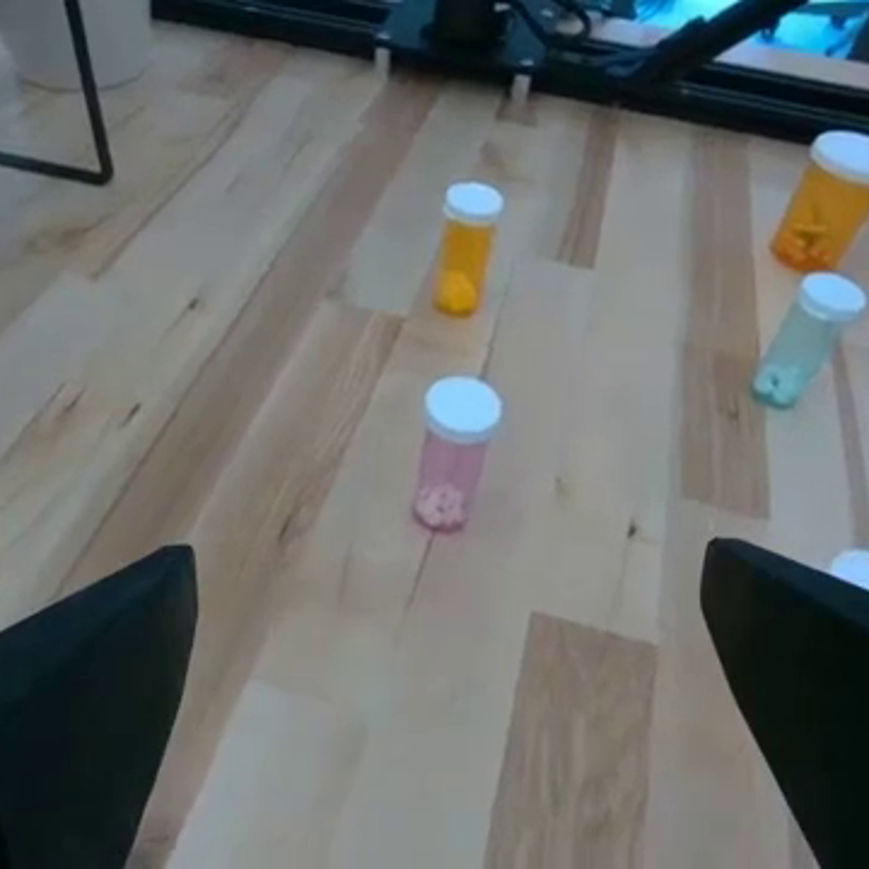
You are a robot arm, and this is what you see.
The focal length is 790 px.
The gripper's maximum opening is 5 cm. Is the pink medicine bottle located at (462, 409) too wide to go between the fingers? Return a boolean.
False
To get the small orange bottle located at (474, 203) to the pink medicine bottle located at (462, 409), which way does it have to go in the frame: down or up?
Down.
